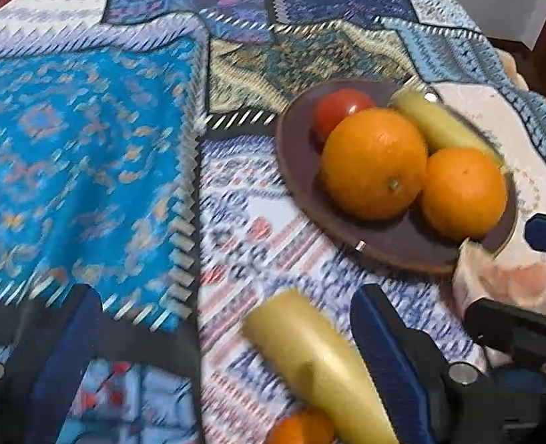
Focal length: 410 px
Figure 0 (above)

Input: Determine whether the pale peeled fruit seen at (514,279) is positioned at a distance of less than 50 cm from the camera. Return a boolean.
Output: true
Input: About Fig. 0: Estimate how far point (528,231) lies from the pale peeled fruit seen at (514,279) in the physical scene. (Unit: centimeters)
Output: ~6.6 cm
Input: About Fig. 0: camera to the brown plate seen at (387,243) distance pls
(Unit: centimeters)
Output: Maybe 24.8 cm.
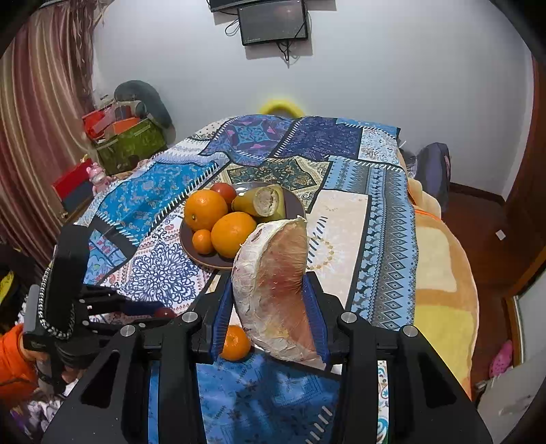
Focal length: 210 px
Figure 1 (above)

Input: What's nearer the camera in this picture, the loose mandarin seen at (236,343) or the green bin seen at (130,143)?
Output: the loose mandarin
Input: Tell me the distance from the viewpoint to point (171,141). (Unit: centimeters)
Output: Looks like 158.5 cm.
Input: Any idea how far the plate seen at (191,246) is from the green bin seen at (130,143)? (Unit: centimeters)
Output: Roughly 142.4 cm.
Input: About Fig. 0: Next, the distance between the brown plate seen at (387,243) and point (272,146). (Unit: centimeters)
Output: I get 10.7 cm.
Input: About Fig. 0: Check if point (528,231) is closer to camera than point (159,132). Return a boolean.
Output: true
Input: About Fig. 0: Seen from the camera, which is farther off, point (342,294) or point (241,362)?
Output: That's point (342,294).
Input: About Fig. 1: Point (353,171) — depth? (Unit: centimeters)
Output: About 42.7 cm.
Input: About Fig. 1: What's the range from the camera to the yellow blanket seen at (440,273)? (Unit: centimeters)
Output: 21.9 cm.
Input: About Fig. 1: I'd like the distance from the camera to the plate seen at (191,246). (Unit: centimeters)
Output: Roughly 29.2 cm.
